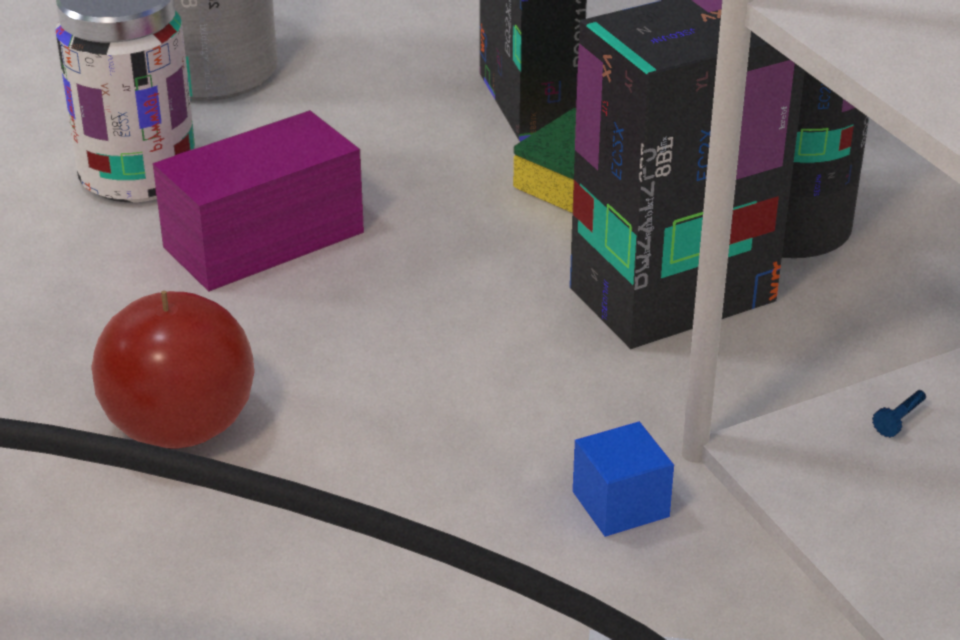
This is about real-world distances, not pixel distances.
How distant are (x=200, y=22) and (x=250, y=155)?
0.16 metres

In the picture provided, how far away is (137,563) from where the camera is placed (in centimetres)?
79.3

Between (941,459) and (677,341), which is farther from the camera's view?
(677,341)

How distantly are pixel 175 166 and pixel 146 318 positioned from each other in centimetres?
15.9

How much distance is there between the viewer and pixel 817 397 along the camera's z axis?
34.35 inches

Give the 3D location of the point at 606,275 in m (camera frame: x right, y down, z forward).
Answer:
(0.065, -0.023, 0.919)

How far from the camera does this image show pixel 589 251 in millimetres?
929

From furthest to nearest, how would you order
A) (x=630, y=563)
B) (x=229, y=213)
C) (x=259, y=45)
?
1. (x=259, y=45)
2. (x=229, y=213)
3. (x=630, y=563)

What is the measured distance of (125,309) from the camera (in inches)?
32.96

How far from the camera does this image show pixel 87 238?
100.2 centimetres

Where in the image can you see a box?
(666,164)

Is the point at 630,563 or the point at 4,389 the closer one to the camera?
the point at 630,563

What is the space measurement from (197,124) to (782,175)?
15.27 inches

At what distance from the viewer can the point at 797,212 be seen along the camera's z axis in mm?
969

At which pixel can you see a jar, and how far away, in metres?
(124, 92), 0.983 metres

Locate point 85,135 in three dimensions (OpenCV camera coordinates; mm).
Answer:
(-223, -104, 1007)

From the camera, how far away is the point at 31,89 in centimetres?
114.0

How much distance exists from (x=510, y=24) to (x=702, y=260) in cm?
32.8

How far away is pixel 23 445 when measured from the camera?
61.0 cm
